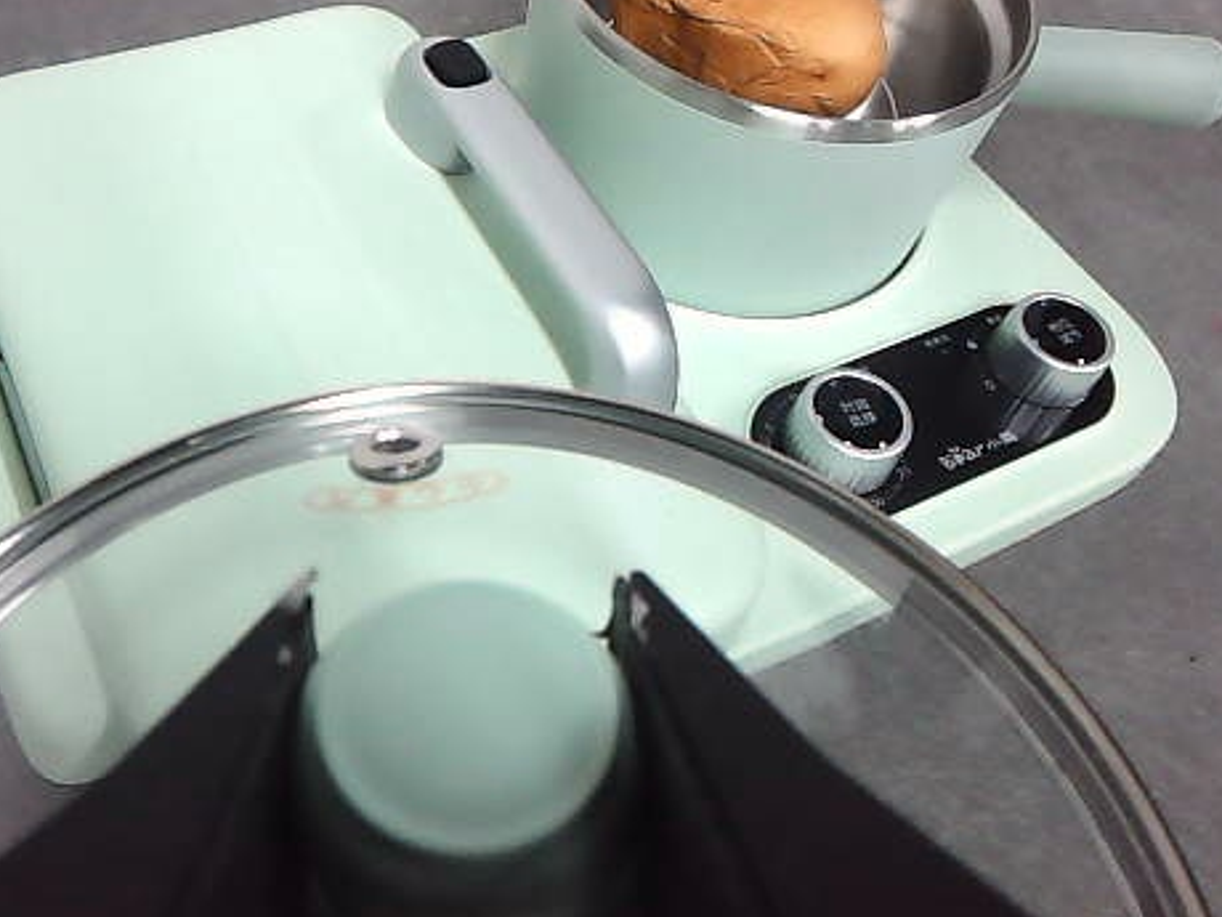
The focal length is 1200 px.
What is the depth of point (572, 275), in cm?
31.8
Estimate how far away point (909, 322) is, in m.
0.404
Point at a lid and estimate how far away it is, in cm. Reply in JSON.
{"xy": [41, 663], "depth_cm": 16.8}
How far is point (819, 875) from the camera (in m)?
0.072
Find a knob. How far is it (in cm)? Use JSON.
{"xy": [851, 423], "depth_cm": 35.4}
